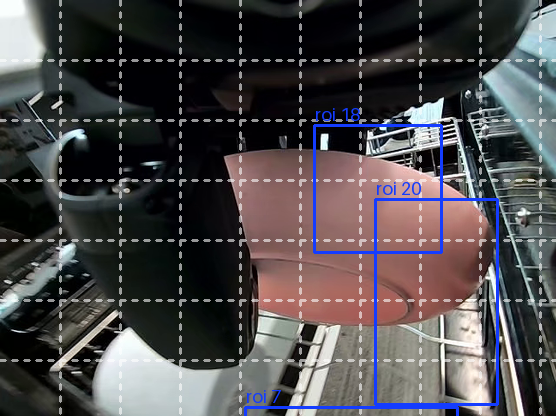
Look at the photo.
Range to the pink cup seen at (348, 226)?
I'd estimate 0.096 metres.
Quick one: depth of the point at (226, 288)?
It's about 0.069 metres away.
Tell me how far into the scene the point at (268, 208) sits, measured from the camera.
Maybe 0.097 metres.
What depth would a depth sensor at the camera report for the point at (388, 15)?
It's about 0.043 metres away.
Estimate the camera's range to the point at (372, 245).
0.098 metres.
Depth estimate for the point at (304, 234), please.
Roughly 0.096 metres from the viewpoint.
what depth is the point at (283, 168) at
That's 0.100 metres.
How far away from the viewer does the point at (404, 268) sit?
Looks like 0.103 metres.
